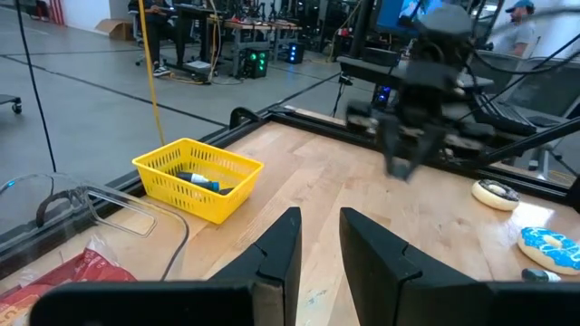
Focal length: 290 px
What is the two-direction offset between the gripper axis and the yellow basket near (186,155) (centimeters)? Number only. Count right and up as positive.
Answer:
-18.7, -9.3
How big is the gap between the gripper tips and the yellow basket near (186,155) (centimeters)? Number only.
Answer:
42.1
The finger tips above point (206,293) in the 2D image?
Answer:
yes
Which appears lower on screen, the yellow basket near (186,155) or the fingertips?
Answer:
the fingertips
